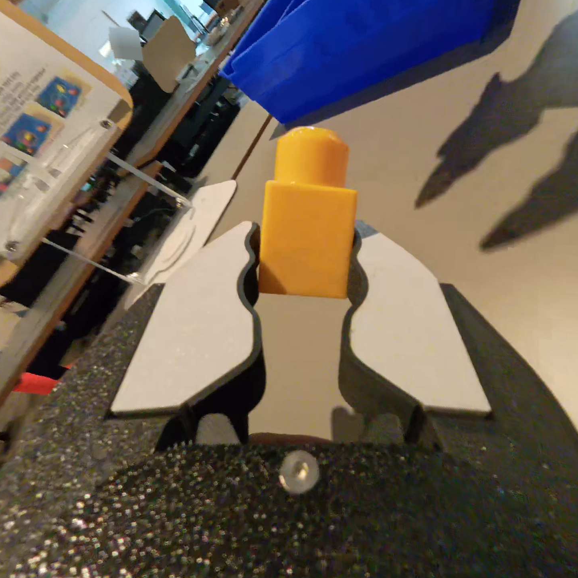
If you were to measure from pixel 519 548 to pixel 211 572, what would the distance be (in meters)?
0.040

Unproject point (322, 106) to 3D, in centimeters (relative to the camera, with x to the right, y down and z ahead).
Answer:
(4.2, -22.7, 37.0)

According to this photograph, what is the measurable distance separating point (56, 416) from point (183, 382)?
2.3 cm

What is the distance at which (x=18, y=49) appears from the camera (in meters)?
0.387

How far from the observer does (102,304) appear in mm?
2075

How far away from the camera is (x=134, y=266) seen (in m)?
2.542

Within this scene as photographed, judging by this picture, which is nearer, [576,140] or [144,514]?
[144,514]

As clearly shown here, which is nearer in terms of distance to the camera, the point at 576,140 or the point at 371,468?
the point at 371,468

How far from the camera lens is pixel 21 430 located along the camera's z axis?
3549 millimetres

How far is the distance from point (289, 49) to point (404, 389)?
35.8cm

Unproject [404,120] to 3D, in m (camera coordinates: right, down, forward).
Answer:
(0.099, -0.144, 0.254)

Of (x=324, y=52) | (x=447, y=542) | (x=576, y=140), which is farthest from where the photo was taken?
(x=324, y=52)

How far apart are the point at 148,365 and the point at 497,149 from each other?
0.215 meters

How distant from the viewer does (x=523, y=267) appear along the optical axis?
14.6cm

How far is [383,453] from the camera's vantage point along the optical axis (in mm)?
55

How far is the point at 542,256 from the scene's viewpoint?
0.142m

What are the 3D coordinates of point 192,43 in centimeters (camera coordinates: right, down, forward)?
(-54.7, -142.1, 172.0)

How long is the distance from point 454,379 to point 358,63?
0.334m

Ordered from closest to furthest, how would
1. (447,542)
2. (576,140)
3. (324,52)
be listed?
(447,542)
(576,140)
(324,52)

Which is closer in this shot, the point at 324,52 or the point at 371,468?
the point at 371,468

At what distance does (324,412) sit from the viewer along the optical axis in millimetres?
190

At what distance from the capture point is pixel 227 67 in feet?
1.246
